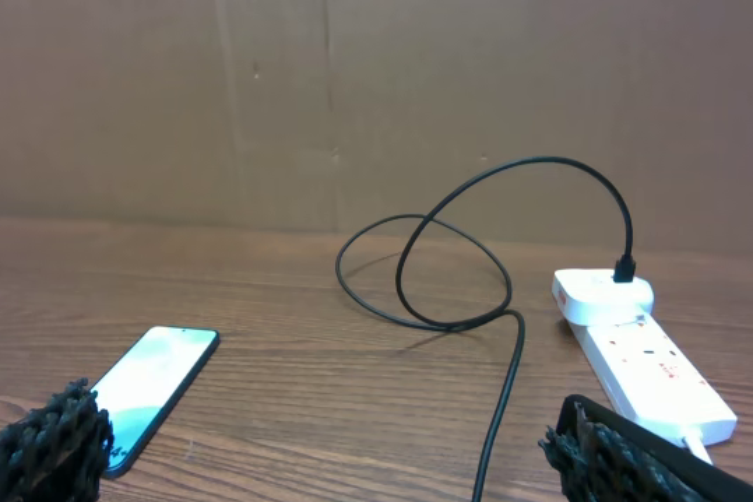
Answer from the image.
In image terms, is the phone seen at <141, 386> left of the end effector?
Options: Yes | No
Yes
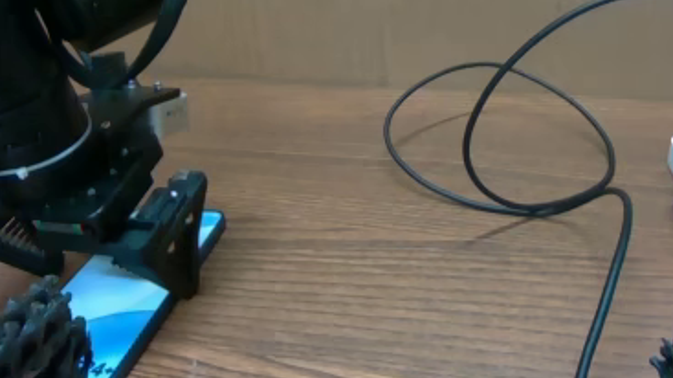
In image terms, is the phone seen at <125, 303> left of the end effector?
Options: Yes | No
Yes
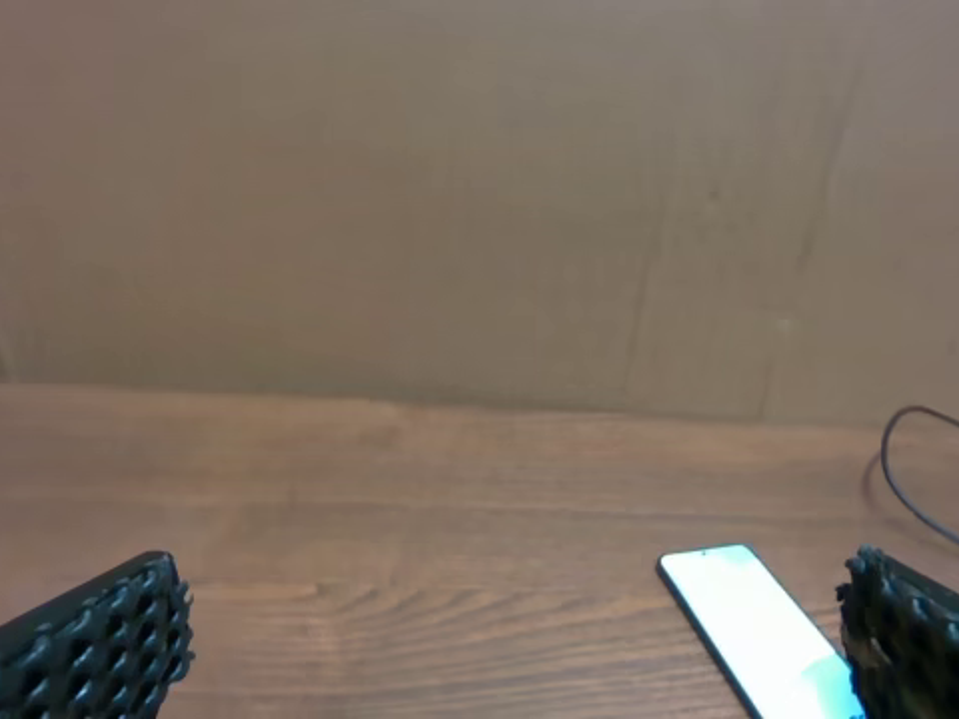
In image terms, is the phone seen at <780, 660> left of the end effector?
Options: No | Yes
No
